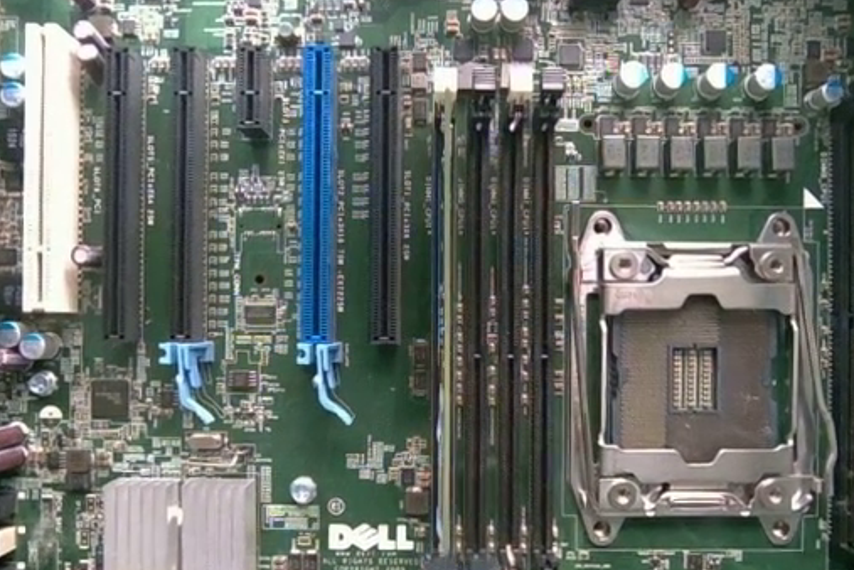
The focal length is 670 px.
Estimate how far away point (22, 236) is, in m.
0.212
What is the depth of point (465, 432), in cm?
20.8
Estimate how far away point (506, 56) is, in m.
0.211
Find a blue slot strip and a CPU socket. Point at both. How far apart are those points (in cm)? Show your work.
Blue slot strip: pixel (317, 344), depth ≈ 19.9 cm
CPU socket: pixel (694, 353), depth ≈ 20.8 cm
Offset across the image ≈ 11.7 cm
Depth offset = 20.8 − 19.9 = 0.9 cm
Total distance = √(offset across the image² + depth offset²) = √(11.7² + 0.9²) = 11.7 cm
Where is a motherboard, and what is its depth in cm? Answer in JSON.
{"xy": [526, 243], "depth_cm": 21.0}
